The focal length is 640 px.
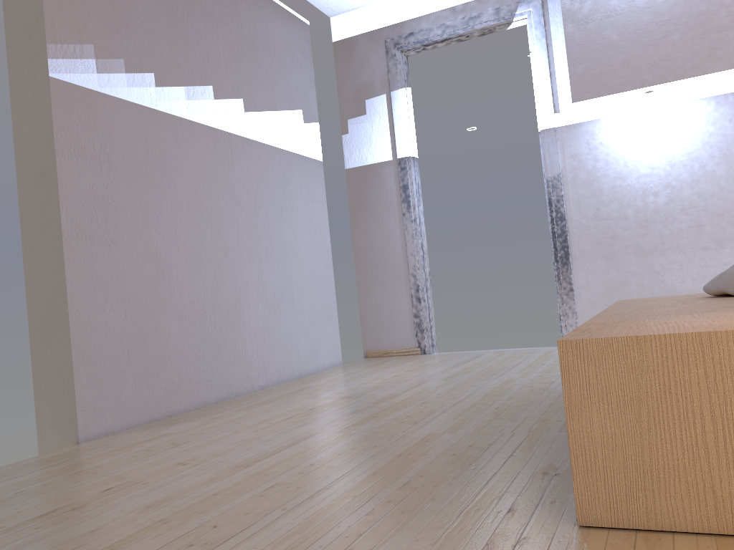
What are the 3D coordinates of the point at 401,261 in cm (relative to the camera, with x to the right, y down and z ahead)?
(23, -9, 423)

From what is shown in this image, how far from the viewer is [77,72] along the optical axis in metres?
2.39

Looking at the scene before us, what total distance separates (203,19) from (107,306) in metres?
1.56

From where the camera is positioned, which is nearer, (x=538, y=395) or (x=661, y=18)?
(x=538, y=395)

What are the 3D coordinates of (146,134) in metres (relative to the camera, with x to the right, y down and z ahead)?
(-0.93, -0.60, 2.69)

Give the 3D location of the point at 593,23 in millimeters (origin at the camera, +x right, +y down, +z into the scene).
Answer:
(1242, -1379, 3490)

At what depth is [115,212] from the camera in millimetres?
2489

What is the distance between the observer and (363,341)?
171 inches

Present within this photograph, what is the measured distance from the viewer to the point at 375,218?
4.30 m

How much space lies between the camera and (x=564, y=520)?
3.52ft

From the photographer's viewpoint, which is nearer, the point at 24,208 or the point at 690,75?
the point at 24,208

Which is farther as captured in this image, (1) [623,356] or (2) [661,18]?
(2) [661,18]

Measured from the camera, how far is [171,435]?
2220 millimetres

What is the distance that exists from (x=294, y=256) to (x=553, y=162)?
1633mm

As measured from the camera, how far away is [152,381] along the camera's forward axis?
257 cm

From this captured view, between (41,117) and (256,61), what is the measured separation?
1467 millimetres

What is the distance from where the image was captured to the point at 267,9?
12.0 feet

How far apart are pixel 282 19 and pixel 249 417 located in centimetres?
250

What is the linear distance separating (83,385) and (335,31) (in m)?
3.10

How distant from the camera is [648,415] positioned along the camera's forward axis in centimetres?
99

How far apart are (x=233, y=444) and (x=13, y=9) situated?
5.89ft

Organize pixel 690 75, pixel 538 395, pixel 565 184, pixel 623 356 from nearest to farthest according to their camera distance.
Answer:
pixel 623 356 → pixel 538 395 → pixel 690 75 → pixel 565 184

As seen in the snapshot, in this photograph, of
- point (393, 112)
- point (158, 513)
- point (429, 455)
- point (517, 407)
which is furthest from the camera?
point (393, 112)
